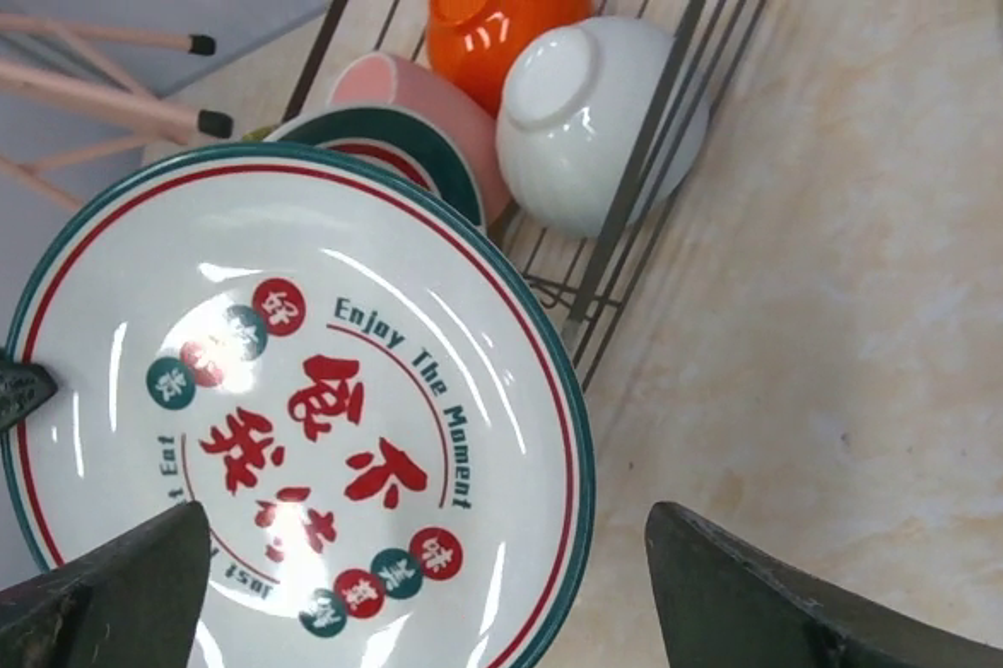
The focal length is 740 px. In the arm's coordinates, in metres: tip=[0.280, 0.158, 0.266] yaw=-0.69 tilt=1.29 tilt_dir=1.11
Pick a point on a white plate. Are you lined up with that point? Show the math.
White plate: pixel (269, 303)
Where the gripper would land if lowered vertically: (774, 606)
Error right in the image ≈ -0.080 m
Error up in the image ≈ 0.081 m
Image right, in the arm's axes = (cos(yaw), sin(yaw)) = (cos(-0.69), sin(-0.69)) = (0.771, -0.637)
Image up, in the arm's axes = (-sin(yaw), cos(yaw)) = (0.637, 0.771)
Move = error right × image right + error up × image up = -0.080 × (0.771, -0.637) + 0.081 × (0.637, 0.771) = (-0.010, 0.113) m
Target = tip + move = (0.280, 0.158) + (-0.010, 0.113) = (0.270, 0.271) m
Distance to move = √((-0.010)² + 0.113²) = 0.113 m
Lined up (within 0.02 m)? 0.113 ≥ 0.02, so no
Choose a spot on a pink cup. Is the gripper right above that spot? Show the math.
Pink cup: pixel (380, 81)
Where the gripper would land if lowered vertically: (774, 606)
Error right in the image ≈ -0.127 m
Error up in the image ≈ 0.270 m
Image right, in the arm's axes = (cos(yaw), sin(yaw)) = (cos(-0.69), sin(-0.69)) = (0.771, -0.637)
Image up, in the arm's axes = (-sin(yaw), cos(yaw)) = (0.637, 0.771)
Move = error right × image right + error up × image up = -0.127 × (0.771, -0.637) + 0.270 × (0.637, 0.771) = (0.074, 0.289) m
Target = tip + move = (0.280, 0.158) + (0.074, 0.289) = (0.354, 0.447) m
Distance to move = √(0.074² + 0.289²) = 0.298 m
Lined up (within 0.02 m)? 0.298 ≥ 0.02, so no
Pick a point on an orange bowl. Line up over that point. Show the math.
Orange bowl: pixel (460, 50)
Where the gripper would land if lowered vertically: (774, 606)
Error right in the image ≈ -0.111 m
Error up in the image ≈ 0.323 m
Image right, in the arm's axes = (cos(yaw), sin(yaw)) = (cos(-0.69), sin(-0.69)) = (0.771, -0.637)
Image up, in the arm's axes = (-sin(yaw), cos(yaw)) = (0.637, 0.771)
Move = error right × image right + error up × image up = -0.111 × (0.771, -0.637) + 0.323 × (0.637, 0.771) = (0.120, 0.320) m
Target = tip + move = (0.280, 0.158) + (0.120, 0.320) = (0.400, 0.478) m
Distance to move = √(0.120² + 0.320²) = 0.342 m
Already lined up (within 0.02 m)? 0.342 ≥ 0.02, so no
